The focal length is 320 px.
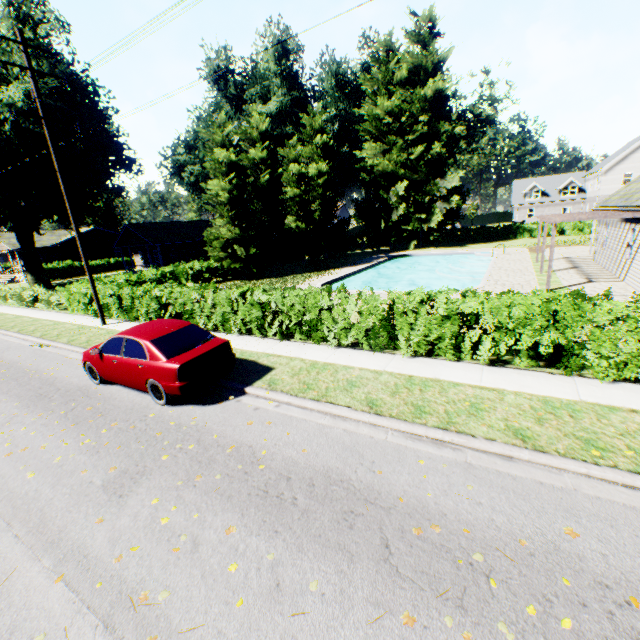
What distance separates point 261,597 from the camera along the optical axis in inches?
136

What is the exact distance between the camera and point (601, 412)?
582 cm

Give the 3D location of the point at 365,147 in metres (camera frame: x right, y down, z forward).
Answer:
(5.69, -21.58, 40.03)

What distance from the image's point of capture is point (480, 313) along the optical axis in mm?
7668

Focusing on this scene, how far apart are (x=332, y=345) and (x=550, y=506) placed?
6.51 meters

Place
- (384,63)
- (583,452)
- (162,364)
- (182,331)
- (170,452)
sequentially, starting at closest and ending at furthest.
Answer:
(583,452), (170,452), (162,364), (182,331), (384,63)

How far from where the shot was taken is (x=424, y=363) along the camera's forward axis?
8.43 meters

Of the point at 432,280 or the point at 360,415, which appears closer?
the point at 360,415

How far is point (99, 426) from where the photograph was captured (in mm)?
7047

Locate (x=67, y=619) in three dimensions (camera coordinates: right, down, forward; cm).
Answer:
(-270, 320, 342)

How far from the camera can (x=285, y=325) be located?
12.0 m

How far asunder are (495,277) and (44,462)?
2085 centimetres

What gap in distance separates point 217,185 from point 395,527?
988 inches

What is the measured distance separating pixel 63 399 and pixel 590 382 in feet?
41.7

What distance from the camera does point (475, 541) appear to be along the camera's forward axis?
3.85 metres

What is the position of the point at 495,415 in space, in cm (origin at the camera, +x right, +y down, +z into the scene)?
(330, 179, 601)

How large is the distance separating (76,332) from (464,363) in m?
16.3

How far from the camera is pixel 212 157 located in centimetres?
2383

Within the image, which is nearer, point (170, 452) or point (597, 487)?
point (597, 487)

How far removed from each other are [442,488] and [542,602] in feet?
5.13

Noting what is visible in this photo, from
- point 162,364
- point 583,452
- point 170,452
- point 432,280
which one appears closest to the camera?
point 583,452

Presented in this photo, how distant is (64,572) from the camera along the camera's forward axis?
3.92 meters

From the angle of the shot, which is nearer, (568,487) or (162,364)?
(568,487)
